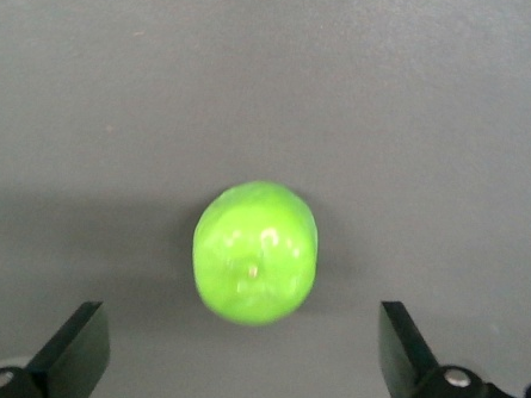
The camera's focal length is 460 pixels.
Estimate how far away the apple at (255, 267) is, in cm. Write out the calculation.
Real size ~ 7.7 cm
Opposite edges: (255, 181), (255, 324)
Apparent size = 324 - 181 = 143 px
Distance = focal length * real size / apparent size = 460 * 7.7 / 143 = 24.8 cm
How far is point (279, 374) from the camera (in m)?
0.310
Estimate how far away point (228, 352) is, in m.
0.309
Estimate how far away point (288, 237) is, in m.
0.233
